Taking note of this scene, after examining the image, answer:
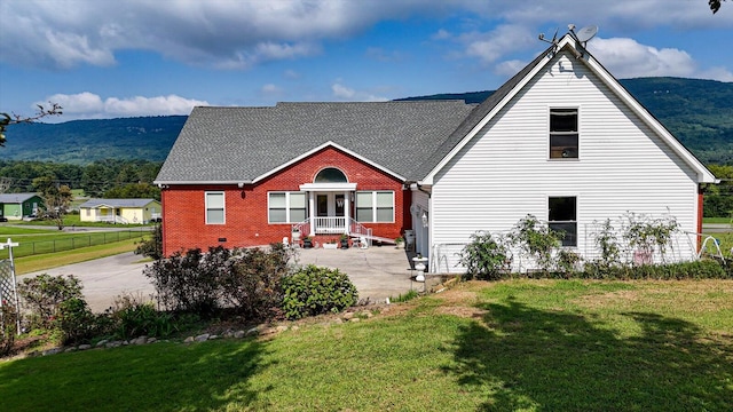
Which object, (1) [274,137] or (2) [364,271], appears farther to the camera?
(1) [274,137]

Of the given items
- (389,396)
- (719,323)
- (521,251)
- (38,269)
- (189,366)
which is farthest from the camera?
(38,269)

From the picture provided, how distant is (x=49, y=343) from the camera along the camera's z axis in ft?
30.5

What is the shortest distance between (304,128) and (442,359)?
73.5ft

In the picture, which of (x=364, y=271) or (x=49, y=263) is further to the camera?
(x=49, y=263)

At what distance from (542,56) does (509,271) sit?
22.5ft

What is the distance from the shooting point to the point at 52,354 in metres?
8.59

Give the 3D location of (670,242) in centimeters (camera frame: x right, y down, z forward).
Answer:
(941, 112, 1448)

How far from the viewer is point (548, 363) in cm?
673

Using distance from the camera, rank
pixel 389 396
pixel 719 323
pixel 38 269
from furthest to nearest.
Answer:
pixel 38 269 → pixel 719 323 → pixel 389 396

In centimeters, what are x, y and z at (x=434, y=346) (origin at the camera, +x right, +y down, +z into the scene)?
(111, 229, 765)

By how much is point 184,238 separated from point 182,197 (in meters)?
2.11

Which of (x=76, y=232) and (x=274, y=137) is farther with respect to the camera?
(x=76, y=232)

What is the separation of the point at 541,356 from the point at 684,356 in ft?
6.72

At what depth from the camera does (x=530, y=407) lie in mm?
5402

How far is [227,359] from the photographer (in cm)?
753

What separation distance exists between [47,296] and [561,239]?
13.5 metres

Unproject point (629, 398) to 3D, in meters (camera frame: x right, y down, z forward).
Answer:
(3.12, 2.29, 5.55)

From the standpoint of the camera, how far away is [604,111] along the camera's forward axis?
14.4m

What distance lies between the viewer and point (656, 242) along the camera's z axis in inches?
560

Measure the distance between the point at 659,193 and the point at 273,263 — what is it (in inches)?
471

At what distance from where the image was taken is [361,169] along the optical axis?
24.5m

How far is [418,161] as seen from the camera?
2516 centimetres
